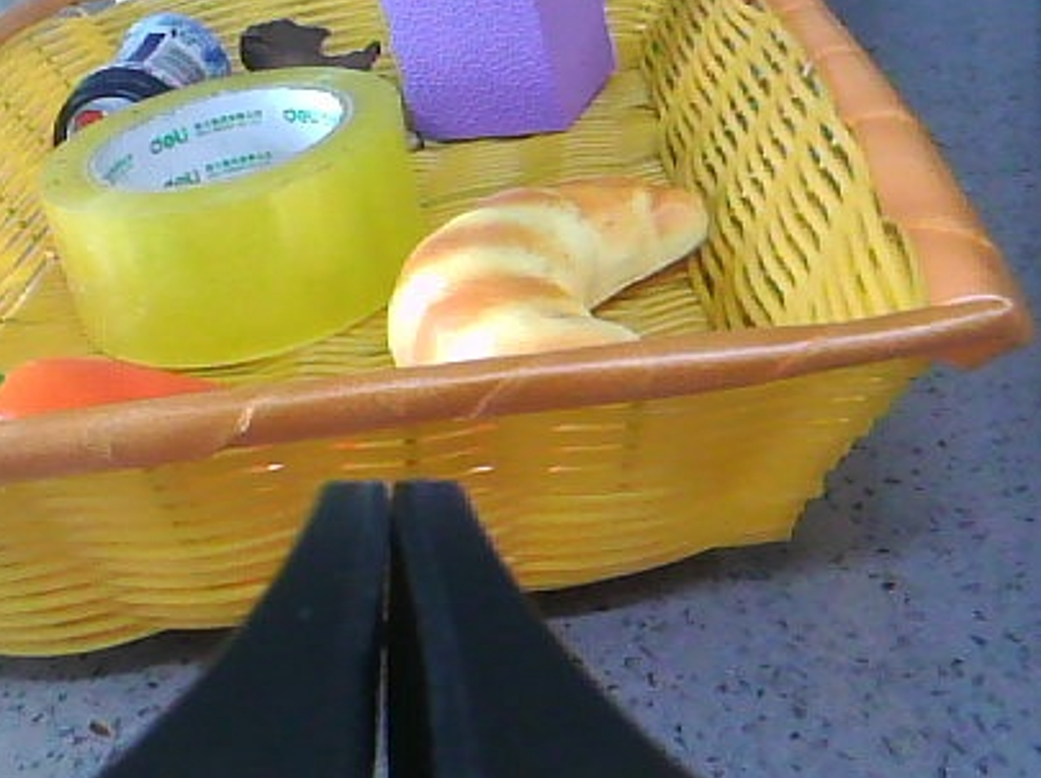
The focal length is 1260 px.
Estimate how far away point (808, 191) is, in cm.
28.1
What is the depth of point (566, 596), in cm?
25.5
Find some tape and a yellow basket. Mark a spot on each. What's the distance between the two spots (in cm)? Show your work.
Tape: pixel (235, 211), depth ~ 33.8 cm
Yellow basket: pixel (348, 412), depth ~ 19.2 cm
Gap in the image plane ~ 5.1 cm
Depth gap = 33.8 - 19.2 = 14.6 cm
Distance = sqrt(gap in the image plane**2 + depth gap**2) = sqrt(5.1**2 + 14.6**2) = 15.5 cm
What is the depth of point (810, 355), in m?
0.183
